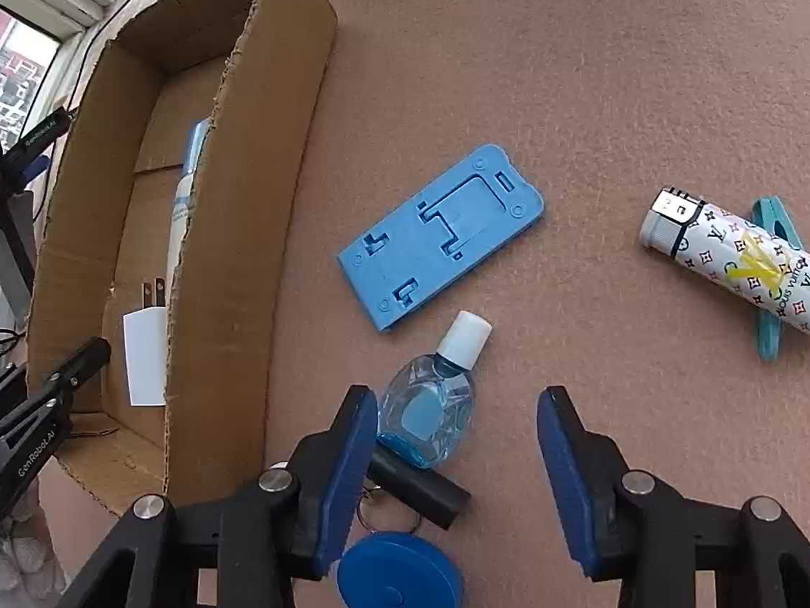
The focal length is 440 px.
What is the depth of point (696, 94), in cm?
14.7
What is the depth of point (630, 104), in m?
0.155
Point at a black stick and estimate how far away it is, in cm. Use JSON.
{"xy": [418, 488], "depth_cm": 14.3}
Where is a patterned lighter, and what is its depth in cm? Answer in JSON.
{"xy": [753, 270], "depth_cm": 11.6}
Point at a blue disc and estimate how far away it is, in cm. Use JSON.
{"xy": [399, 584], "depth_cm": 13.8}
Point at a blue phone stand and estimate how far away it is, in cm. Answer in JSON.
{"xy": [440, 237], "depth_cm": 16.3}
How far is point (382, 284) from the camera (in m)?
0.165
